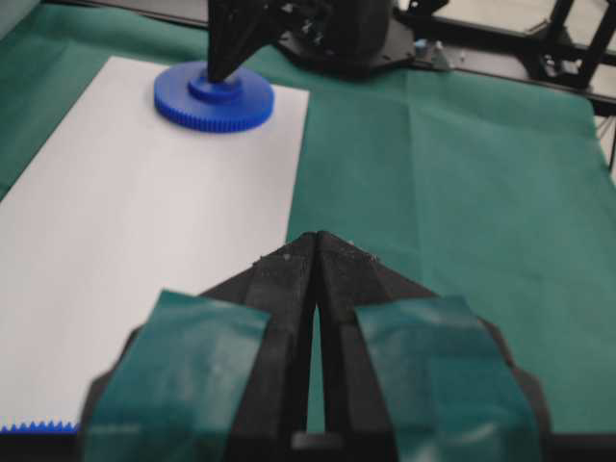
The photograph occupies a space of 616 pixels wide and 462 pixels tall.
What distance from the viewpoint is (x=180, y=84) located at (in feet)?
2.045

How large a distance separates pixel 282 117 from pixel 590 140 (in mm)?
350

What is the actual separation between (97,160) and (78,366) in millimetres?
220

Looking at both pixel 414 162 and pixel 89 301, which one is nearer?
pixel 89 301

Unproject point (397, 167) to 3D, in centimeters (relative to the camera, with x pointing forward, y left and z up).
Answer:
(58.9, -9.6, 5.7)

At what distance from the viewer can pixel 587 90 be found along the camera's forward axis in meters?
0.785

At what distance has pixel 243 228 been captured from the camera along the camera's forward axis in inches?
19.13

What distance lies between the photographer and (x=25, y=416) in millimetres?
334

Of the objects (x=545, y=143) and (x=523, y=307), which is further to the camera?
(x=545, y=143)

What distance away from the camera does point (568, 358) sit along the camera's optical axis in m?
0.431

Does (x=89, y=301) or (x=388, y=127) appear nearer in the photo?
(x=89, y=301)

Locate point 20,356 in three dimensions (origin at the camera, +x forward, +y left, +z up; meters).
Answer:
(0.363, 0.165, -0.077)

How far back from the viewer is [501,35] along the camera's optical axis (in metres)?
0.878

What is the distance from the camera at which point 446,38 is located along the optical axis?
2.877 ft

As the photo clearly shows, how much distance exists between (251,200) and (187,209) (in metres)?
0.055

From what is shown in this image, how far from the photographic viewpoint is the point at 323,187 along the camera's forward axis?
1.791 ft

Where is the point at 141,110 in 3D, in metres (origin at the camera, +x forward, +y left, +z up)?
(0.603, 0.153, 0.115)

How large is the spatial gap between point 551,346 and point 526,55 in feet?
1.851

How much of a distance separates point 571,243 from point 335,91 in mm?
302

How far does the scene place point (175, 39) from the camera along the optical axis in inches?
28.31

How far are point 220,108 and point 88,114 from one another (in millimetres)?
126
